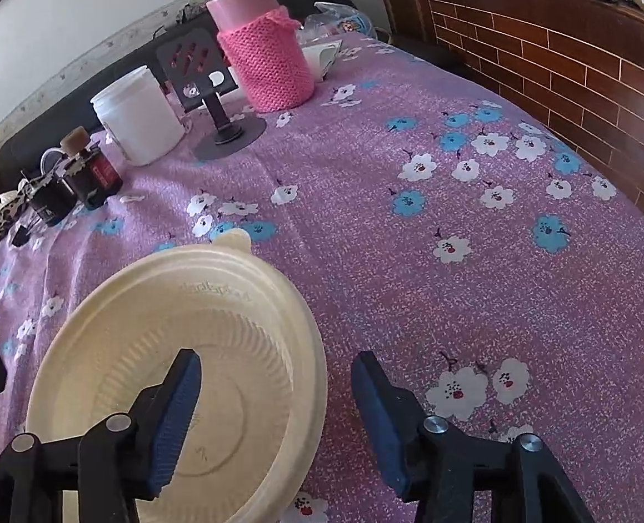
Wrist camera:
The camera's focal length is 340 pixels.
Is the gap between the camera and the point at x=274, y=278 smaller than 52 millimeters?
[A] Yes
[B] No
B
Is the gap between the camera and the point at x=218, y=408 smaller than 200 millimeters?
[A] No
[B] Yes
B
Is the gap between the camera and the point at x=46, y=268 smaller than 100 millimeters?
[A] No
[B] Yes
A
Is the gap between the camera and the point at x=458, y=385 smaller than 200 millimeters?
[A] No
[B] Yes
B
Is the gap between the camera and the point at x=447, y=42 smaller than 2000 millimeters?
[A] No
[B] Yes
B
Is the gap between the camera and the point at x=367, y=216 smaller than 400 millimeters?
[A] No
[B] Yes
B
